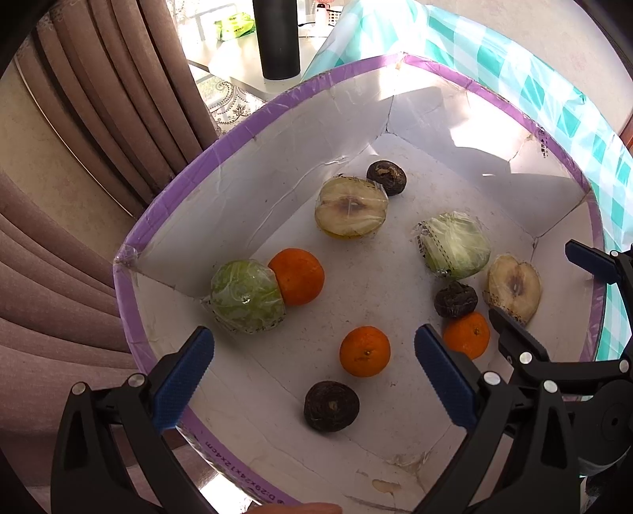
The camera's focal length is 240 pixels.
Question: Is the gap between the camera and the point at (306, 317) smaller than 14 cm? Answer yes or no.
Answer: no

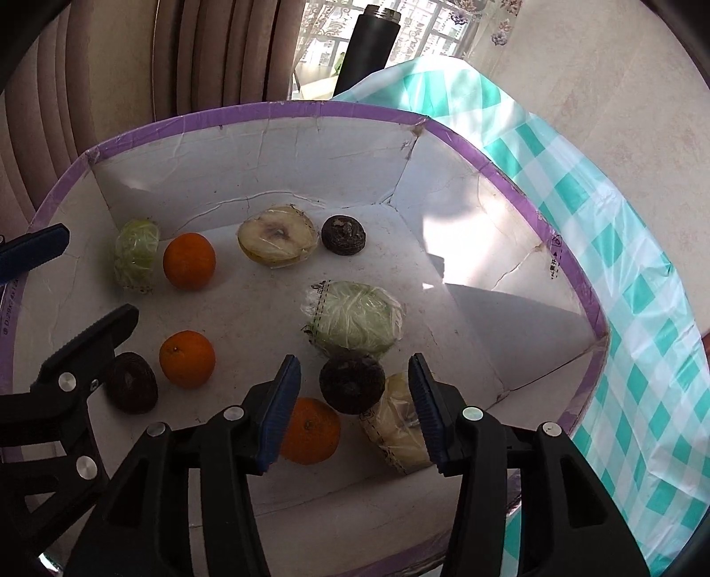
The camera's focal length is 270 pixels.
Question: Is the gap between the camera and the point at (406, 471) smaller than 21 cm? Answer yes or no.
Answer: yes

